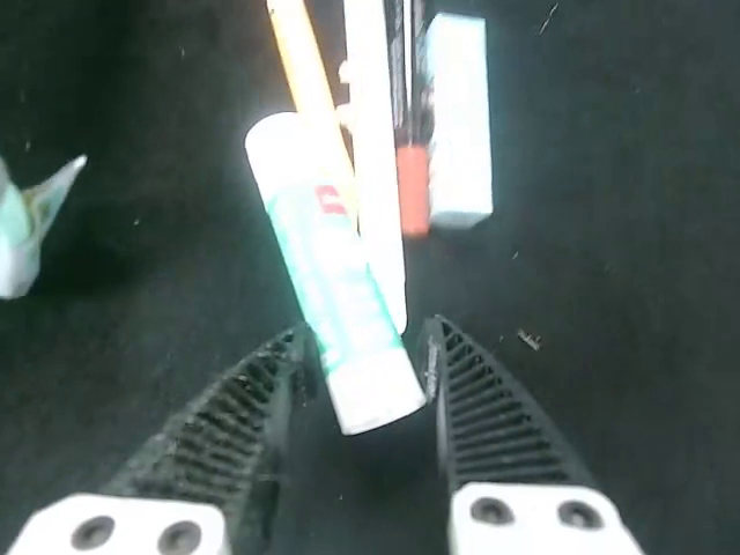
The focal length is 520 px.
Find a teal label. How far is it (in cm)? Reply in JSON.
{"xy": [340, 300], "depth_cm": 11.9}
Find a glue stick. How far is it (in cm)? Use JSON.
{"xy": [374, 386], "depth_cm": 11.4}
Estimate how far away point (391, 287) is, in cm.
14.6
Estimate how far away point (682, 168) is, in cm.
18.6
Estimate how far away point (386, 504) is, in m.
0.15
